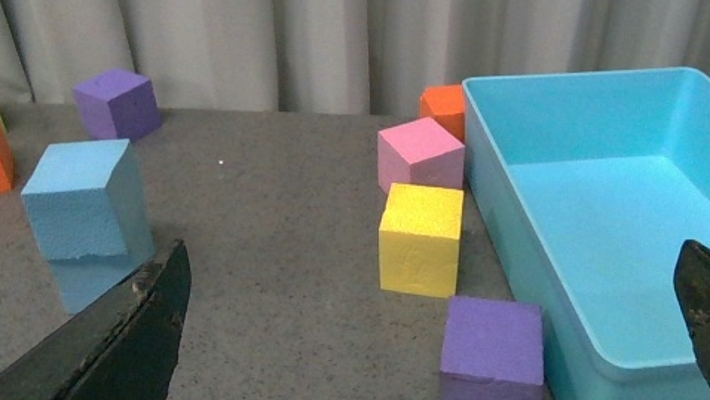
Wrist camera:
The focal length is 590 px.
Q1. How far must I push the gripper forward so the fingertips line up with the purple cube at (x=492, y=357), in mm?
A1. 151

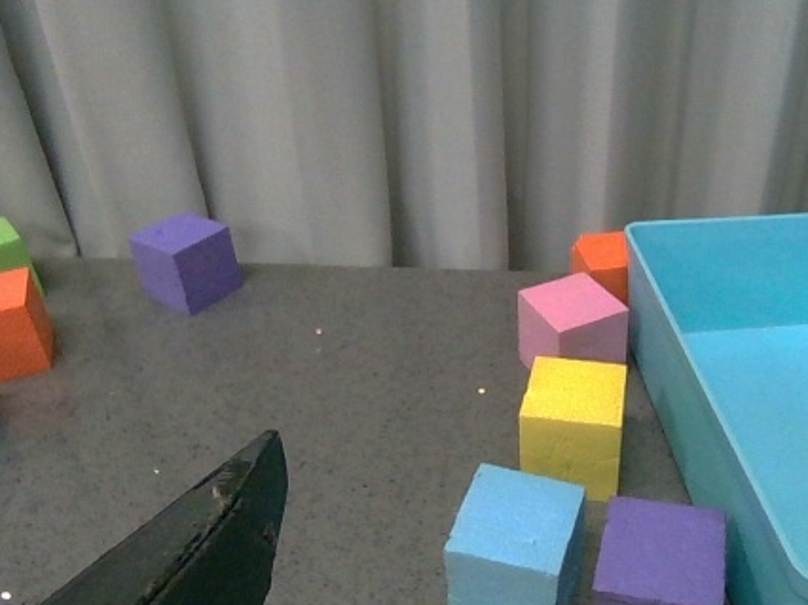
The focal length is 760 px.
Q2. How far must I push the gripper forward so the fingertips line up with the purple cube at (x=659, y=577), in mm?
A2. 154

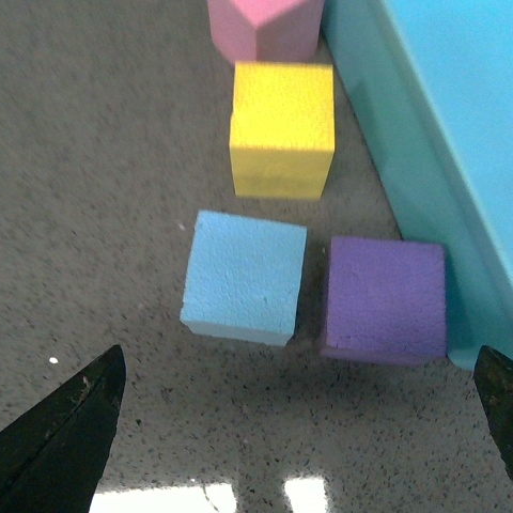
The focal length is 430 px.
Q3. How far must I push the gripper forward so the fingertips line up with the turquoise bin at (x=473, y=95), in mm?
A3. 260

